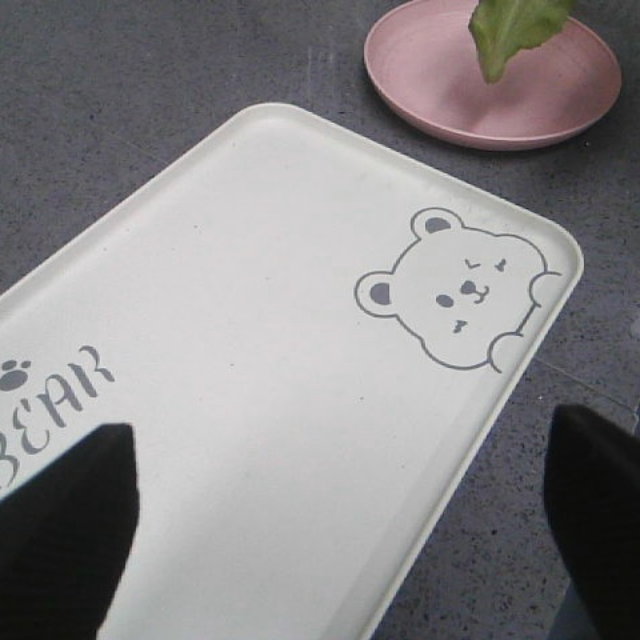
Prompt: Compared with the jaws, is the tray at (262, 335) on the left or the right?
a) left b) right
Response: a

Prompt: Vertically, in the gripper's view, how far is the leaf at (515, 28) from the jaws' center line?
a) down by 7 centimeters b) up by 7 centimeters
Response: b

Prompt: What left-right shift would put the TCP in line with the leaf at (515, 28)?
a) right by 12 centimeters b) left by 12 centimeters
Response: a

Prompt: After a 17 centimeters push forward along its pointing axis, is the end effector still shy of the tray at (262, 335)?
a) Yes b) No
Response: a

Prompt: I'd like the distance from the camera to the leaf at (515, 28).
a) 28 centimeters b) 42 centimeters c) 12 centimeters d) 18 centimeters
Response: b

